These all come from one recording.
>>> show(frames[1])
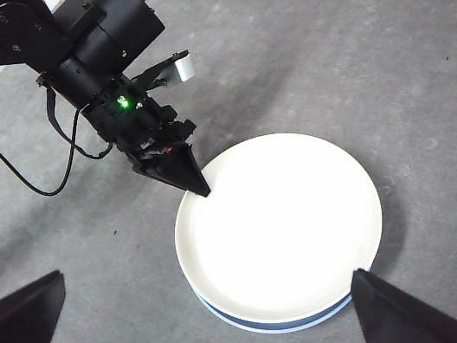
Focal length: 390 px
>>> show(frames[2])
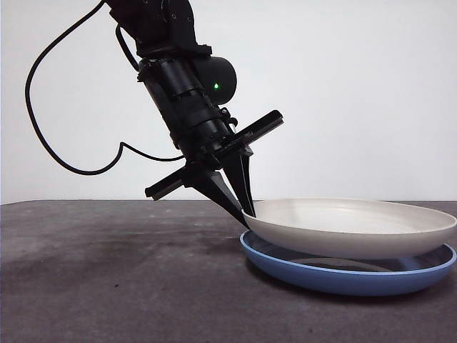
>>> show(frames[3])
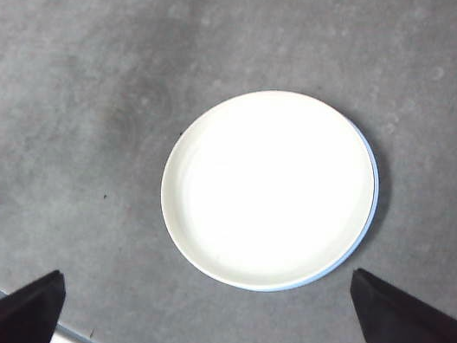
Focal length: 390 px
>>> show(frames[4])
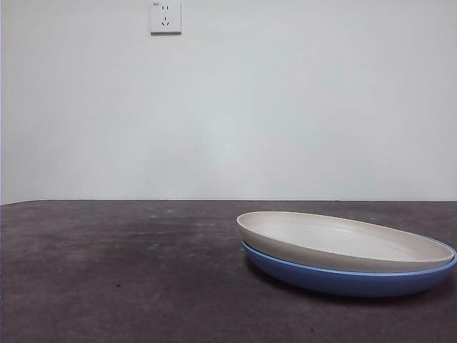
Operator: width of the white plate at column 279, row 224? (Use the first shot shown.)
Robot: 0.207m
